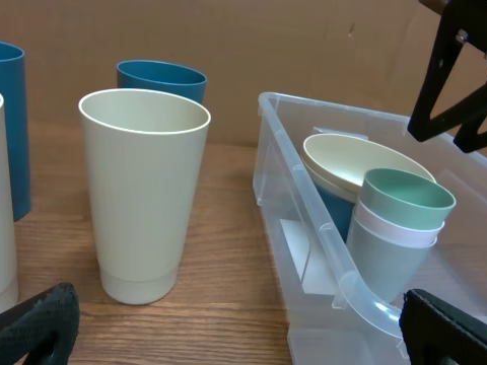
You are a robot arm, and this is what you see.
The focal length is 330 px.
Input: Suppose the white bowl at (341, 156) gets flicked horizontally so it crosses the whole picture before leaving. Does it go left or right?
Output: Left.
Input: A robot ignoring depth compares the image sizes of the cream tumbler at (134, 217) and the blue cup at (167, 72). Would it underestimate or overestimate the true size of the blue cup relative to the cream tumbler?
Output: Underestimate.
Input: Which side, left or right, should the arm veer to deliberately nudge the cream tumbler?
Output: Left.
